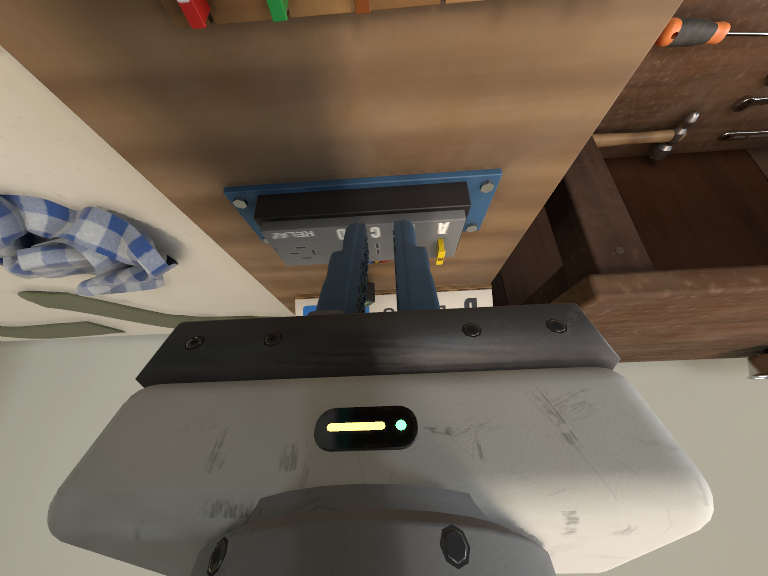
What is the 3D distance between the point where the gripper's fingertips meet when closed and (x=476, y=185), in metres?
0.096

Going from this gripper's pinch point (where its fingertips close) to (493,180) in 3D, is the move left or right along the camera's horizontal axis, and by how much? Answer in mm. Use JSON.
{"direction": "right", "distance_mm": 80}

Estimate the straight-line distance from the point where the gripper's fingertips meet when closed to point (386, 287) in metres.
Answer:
0.227

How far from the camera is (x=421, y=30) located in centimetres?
12.8

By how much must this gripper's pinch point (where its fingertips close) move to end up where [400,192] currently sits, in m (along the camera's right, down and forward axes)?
(0.014, -0.040, 0.042)

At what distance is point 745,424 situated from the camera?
1.670 ft

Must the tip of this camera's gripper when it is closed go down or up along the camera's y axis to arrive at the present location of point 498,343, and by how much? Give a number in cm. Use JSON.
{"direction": "down", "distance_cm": 4.1}

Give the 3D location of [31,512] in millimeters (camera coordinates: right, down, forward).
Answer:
(-636, 405, 518)

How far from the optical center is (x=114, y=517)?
0.152ft

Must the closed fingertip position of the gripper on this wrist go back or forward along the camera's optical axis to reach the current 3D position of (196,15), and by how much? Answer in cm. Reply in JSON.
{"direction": "back", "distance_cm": 6.1}

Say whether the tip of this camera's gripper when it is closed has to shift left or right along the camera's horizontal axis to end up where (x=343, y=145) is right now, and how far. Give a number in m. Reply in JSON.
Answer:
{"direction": "left", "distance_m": 0.024}

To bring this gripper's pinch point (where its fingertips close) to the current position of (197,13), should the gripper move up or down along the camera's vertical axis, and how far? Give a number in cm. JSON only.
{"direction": "up", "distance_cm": 6.8}

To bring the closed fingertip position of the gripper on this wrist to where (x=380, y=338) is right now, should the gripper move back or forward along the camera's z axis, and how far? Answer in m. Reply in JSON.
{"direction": "back", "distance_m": 0.090}

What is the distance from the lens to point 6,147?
197 mm

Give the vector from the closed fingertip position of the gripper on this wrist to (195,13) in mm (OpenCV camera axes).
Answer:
(-64, -68, -61)

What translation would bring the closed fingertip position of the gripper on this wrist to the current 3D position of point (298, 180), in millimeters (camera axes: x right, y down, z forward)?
(-60, -49, 45)

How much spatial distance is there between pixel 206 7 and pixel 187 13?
0.033 ft

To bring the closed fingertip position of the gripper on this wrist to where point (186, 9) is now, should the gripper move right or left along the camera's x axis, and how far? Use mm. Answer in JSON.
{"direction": "left", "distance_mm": 67}
